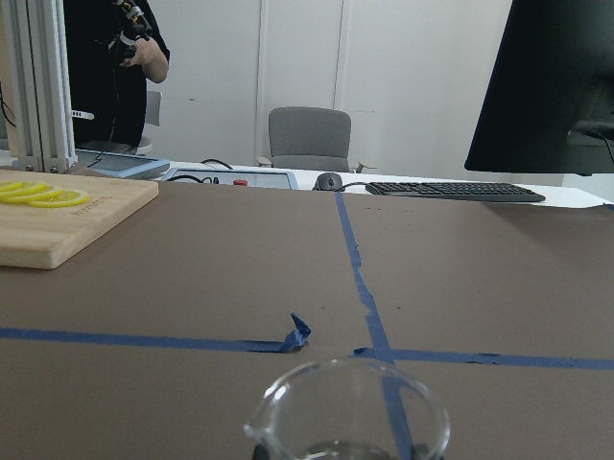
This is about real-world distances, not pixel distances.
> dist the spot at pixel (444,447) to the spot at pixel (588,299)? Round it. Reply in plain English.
They're about 9 inches apart.
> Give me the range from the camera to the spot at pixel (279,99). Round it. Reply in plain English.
Around 95 inches.
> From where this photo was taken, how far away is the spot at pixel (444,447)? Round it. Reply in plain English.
The camera is 8 inches from the spot at pixel (444,447).
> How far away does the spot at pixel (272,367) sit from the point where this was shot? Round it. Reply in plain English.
The spot at pixel (272,367) sits about 10 inches away.
